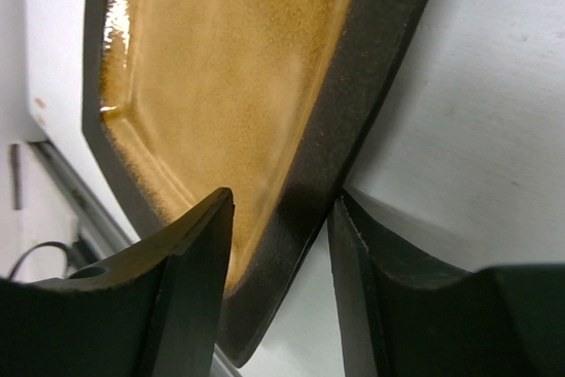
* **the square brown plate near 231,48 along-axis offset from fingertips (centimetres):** 6
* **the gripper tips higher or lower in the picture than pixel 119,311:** higher
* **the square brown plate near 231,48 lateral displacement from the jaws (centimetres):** 2 to the left
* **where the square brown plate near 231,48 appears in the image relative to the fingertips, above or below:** above
